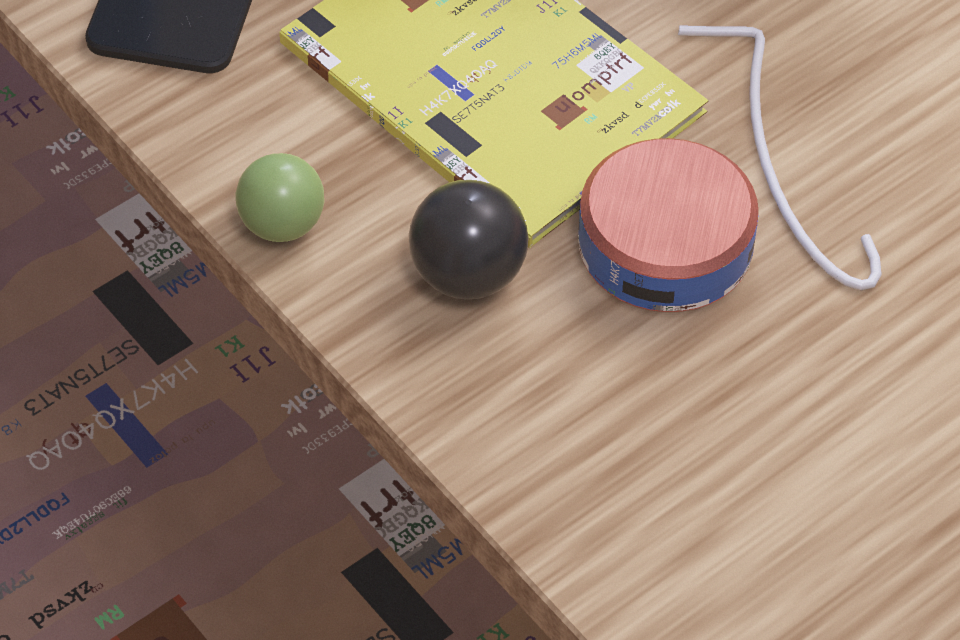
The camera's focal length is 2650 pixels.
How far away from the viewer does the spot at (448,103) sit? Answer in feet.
4.4 ft
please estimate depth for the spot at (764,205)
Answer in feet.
4.3 ft
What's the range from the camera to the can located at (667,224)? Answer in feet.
4.1 ft
